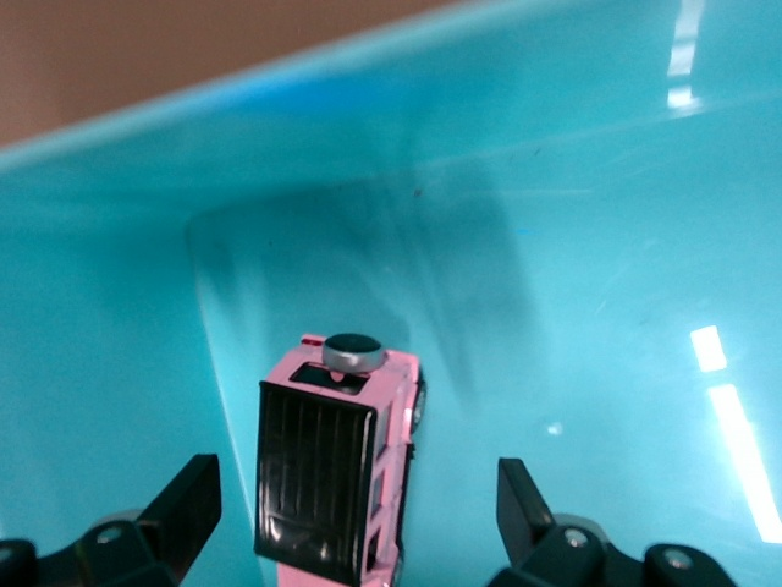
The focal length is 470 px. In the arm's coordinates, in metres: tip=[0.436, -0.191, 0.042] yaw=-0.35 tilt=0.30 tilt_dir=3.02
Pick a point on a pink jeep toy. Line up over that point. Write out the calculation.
Pink jeep toy: pixel (336, 470)
Spot straight below the gripper: (364, 464)
Offset right in the picture ≈ -0.011 m
Offset up in the picture ≈ -0.004 m
Picture right, in the arm's axes = (cos(yaw), sin(yaw)) = (cos(-0.35), sin(-0.35)) = (0.939, -0.343)
Picture up, in the arm's axes = (-sin(yaw), cos(yaw)) = (0.343, 0.939)
Move = offset right × picture right + offset up × picture up = -0.011 × (0.939, -0.343) + (-0.004) × (0.343, 0.939) = (-0.012, 0.000) m
New position = tip + move = (0.436, -0.191) + (-0.012, 0.000) = (0.424, -0.191) m
Distance to move = √((-0.012)² + 0.000²) = 0.012 m
Lined up before the move (within 0.02 m)? 0.012 < 0.02, so yes
